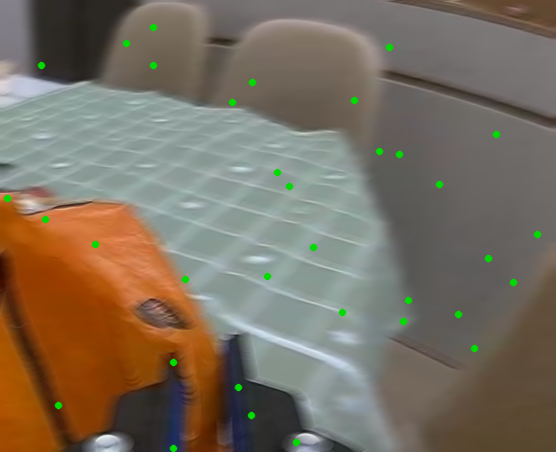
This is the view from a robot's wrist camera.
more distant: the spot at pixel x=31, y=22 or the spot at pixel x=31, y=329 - the spot at pixel x=31, y=22
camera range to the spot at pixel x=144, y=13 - 1.336 m
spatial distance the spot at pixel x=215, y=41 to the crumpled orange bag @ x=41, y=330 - 1.456 m
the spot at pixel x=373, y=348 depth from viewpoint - 0.369 m
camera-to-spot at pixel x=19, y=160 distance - 0.539 m
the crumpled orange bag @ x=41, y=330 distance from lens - 0.121 m
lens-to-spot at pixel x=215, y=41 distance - 1.442 m
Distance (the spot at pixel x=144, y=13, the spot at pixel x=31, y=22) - 1.053 m
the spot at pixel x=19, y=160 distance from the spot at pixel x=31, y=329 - 0.497 m
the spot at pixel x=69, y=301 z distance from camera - 0.122 m
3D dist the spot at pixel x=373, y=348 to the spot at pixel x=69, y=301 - 0.289 m
